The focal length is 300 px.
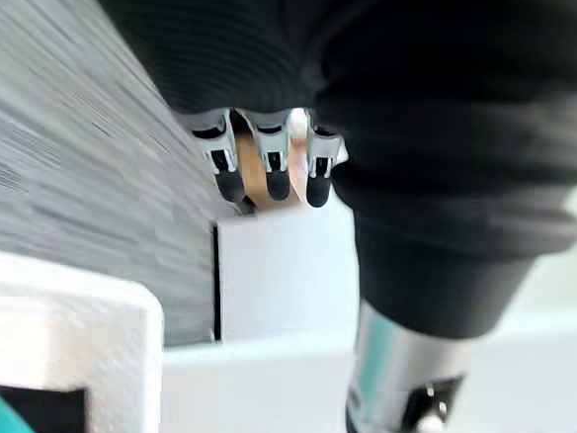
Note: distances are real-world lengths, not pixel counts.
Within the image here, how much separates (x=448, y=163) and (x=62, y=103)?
3.409ft

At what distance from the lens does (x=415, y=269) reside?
7.5 centimetres

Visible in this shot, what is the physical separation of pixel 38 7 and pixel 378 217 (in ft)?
3.725

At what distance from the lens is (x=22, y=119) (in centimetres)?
73.5

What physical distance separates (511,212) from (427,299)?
0.029 metres

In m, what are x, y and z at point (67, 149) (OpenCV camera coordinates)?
(-0.597, -0.179, 0.820)

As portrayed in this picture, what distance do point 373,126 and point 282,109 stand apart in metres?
0.036

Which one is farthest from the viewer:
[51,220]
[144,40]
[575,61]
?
[51,220]

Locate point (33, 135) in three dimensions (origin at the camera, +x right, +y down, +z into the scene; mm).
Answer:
(-634, -199, 753)

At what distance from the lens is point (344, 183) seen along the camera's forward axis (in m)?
0.075

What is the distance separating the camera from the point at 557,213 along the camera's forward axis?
0.064 metres

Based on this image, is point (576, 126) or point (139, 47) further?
point (139, 47)

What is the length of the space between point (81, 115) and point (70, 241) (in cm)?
35.8

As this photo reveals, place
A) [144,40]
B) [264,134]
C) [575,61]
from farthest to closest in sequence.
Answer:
[264,134]
[144,40]
[575,61]

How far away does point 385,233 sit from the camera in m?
0.074

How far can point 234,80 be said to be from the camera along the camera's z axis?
3.10 inches

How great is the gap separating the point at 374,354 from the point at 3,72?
39.42 inches

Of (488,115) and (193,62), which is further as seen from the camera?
(193,62)

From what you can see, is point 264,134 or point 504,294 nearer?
point 504,294

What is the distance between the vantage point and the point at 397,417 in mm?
109

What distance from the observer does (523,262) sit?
6.9 centimetres

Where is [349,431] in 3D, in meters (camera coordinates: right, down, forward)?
(0.027, 0.097, 0.131)

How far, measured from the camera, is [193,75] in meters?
0.080
